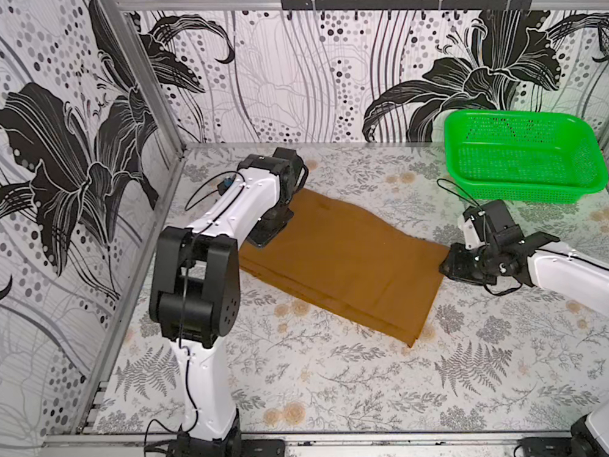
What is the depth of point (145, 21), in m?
0.988
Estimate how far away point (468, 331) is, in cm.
90.4
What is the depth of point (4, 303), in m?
0.691
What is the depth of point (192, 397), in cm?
60.2
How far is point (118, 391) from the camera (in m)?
0.840
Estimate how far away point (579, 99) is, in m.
1.173
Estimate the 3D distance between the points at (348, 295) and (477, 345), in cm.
27.6
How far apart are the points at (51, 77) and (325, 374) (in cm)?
72.6
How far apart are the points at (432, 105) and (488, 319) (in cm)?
56.3
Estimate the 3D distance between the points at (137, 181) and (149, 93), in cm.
21.9
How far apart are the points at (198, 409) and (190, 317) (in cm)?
17.2
